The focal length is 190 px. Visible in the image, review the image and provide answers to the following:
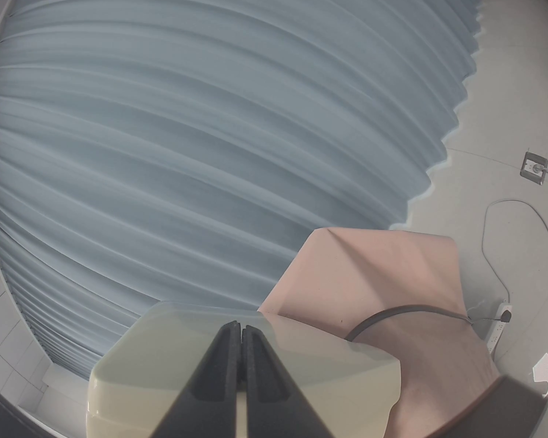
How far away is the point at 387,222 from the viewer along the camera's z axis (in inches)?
38.85

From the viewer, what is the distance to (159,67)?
0.53m

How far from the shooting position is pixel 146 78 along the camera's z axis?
52.2 centimetres

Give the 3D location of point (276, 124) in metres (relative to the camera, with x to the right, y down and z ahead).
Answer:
(0.015, -0.355, 0.682)

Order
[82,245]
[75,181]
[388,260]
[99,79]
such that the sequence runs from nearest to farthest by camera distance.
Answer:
[388,260]
[99,79]
[75,181]
[82,245]

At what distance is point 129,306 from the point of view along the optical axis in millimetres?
905

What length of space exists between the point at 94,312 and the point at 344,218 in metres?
1.79

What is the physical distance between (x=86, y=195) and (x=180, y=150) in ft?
1.79

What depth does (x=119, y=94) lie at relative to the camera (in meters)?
0.52

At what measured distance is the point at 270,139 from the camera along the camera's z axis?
0.69 m

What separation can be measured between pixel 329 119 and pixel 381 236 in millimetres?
602

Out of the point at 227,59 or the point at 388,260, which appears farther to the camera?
the point at 227,59

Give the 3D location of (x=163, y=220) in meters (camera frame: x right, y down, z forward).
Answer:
(-0.482, 0.004, 0.750)

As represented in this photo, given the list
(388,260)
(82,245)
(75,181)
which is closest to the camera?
(388,260)

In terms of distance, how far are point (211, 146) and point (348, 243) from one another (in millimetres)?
620

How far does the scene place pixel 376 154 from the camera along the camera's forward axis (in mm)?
798

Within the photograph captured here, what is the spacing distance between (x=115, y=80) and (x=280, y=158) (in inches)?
29.18

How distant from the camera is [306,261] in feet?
0.91

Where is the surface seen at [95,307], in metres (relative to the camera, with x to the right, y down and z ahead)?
(-1.251, 0.631, 0.908)

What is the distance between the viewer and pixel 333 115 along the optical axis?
2.249 ft

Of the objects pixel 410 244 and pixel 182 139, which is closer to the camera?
pixel 410 244

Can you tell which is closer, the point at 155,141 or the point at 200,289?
the point at 155,141

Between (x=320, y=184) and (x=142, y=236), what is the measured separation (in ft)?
2.80
